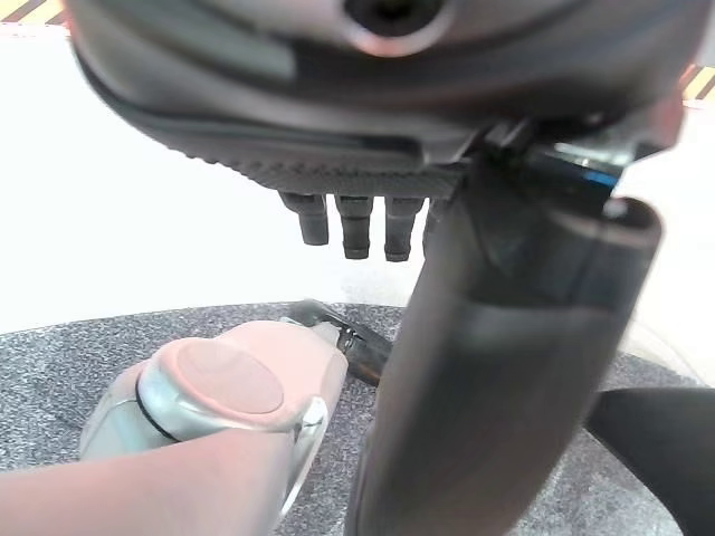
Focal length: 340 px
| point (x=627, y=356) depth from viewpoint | 58.9 centimeters |
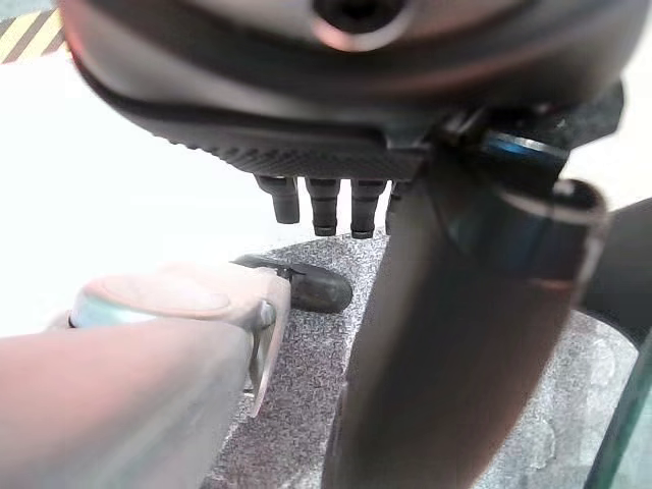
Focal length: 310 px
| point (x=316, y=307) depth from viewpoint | 48.4 centimeters |
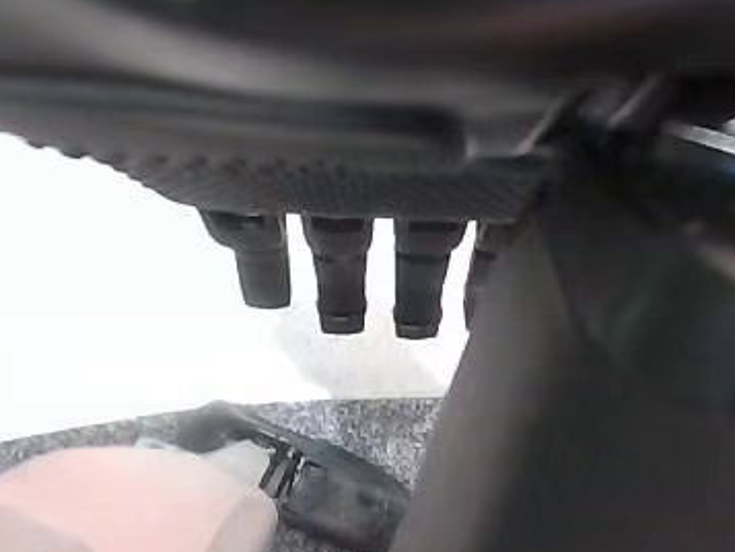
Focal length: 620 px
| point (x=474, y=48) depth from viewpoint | 5.3 centimeters |
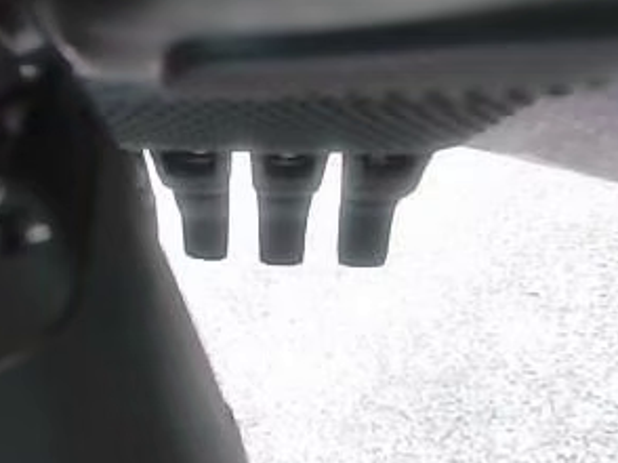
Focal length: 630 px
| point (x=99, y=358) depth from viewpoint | 6.0 centimeters |
